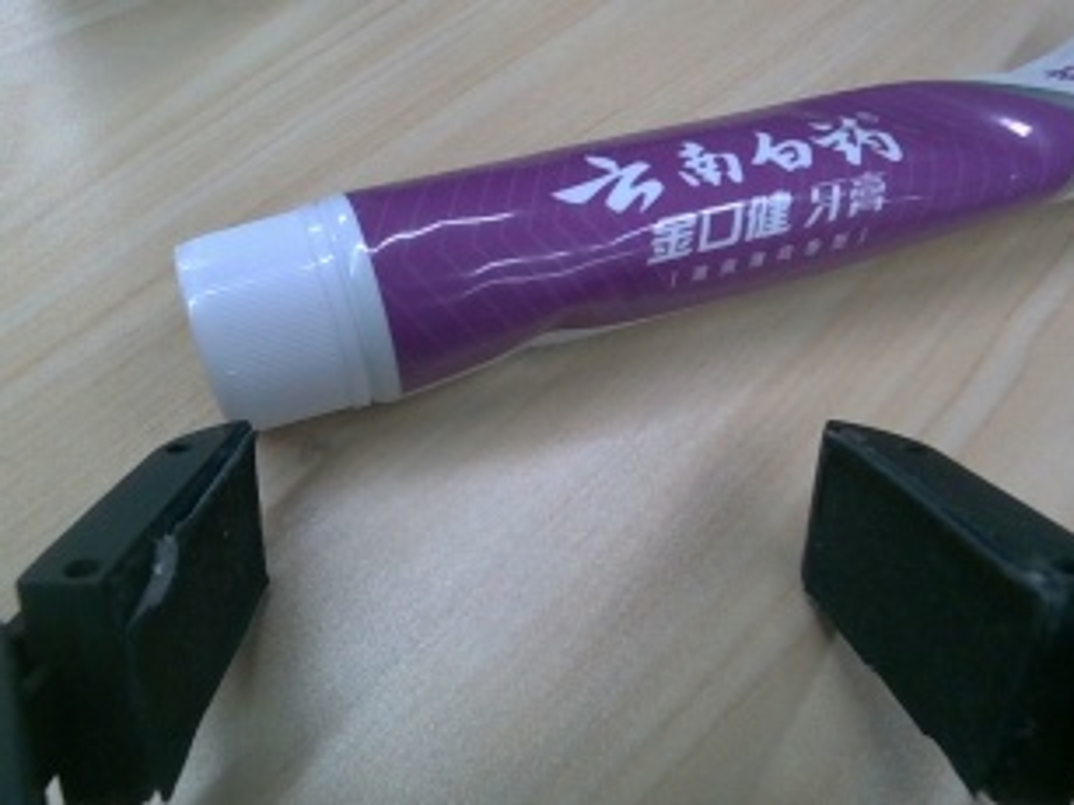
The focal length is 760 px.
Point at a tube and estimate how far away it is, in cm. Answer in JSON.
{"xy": [376, 288], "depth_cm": 9.9}
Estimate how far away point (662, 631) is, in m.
0.10
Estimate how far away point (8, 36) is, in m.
0.16
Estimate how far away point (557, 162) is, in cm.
10.6
